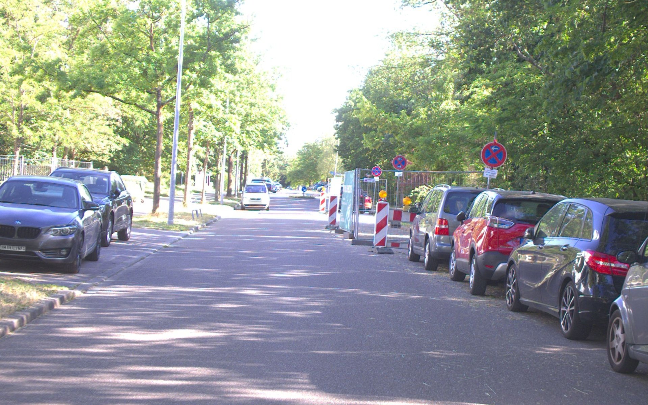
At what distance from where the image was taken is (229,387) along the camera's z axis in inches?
344

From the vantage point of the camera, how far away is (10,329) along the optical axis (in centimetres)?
1119

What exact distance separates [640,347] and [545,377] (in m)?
0.83

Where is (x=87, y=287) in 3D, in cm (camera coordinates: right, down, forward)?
(-325, 123, 1604)

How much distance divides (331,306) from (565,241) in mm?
3058

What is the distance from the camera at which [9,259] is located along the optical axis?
17152 millimetres

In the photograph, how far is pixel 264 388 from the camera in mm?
8722

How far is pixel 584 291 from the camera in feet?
40.9

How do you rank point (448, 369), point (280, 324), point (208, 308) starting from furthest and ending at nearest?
point (208, 308), point (280, 324), point (448, 369)

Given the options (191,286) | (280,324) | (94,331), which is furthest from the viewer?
(191,286)

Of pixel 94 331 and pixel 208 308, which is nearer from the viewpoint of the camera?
pixel 94 331

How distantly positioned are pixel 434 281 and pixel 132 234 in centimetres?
984

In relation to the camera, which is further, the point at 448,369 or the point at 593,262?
the point at 593,262

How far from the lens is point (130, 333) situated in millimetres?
11741

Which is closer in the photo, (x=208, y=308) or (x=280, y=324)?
(x=280, y=324)

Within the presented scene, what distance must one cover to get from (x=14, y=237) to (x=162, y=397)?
31.2 feet

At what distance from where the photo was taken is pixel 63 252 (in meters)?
17.3

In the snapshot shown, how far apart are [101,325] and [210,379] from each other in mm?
3483

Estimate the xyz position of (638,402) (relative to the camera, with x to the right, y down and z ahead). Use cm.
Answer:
(242, 156, 886)

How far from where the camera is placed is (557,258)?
1332 cm

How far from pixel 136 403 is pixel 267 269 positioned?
12.1m

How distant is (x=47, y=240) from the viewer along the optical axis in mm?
17136

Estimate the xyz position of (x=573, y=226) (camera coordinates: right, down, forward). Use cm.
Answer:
(291, 32, 1339)
